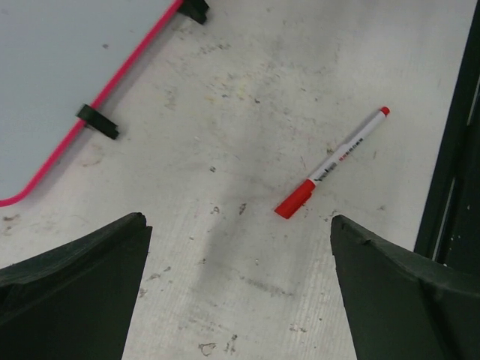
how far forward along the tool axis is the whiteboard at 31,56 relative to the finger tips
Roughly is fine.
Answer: 141 mm
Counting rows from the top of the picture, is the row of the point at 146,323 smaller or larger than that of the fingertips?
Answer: larger
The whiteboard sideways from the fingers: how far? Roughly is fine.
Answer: left: 158 mm
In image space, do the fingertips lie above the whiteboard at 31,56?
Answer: no
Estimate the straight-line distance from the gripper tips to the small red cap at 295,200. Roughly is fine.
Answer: 143 mm
